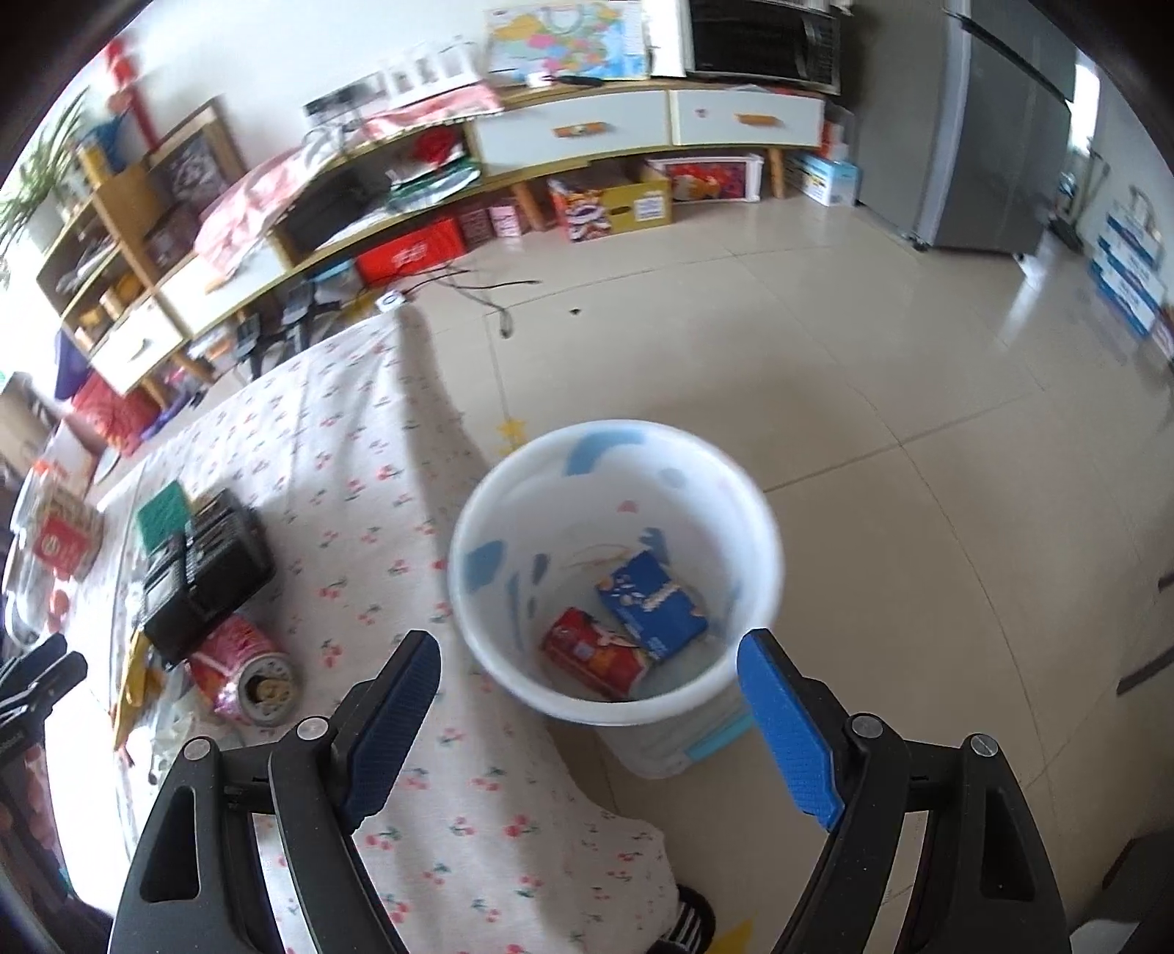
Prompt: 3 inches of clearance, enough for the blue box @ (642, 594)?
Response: Yes.

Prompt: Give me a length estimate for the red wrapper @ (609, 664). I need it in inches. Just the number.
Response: 3.2

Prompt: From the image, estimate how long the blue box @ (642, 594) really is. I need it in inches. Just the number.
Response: 3.5

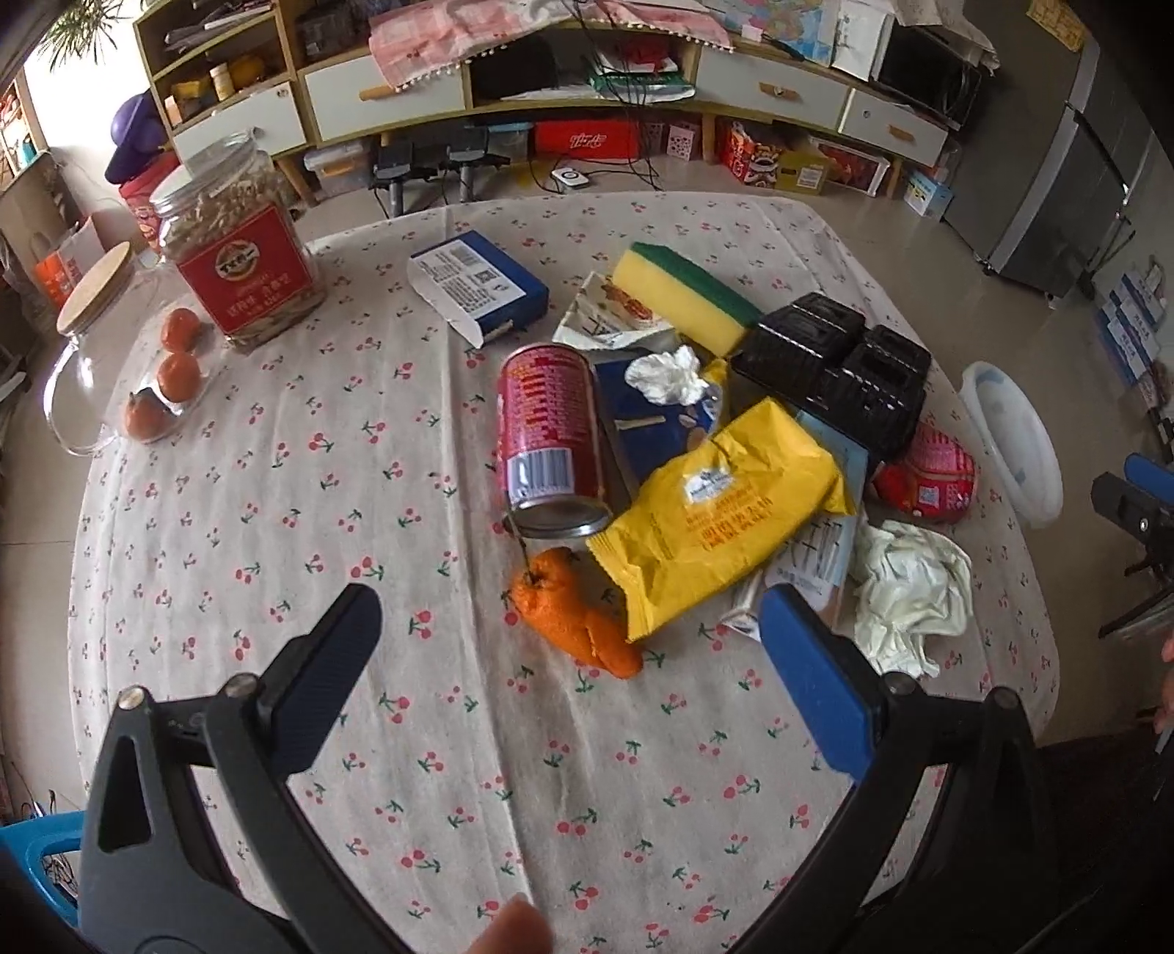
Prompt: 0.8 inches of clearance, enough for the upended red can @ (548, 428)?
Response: No.

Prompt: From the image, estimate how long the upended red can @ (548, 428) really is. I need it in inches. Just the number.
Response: 3.7

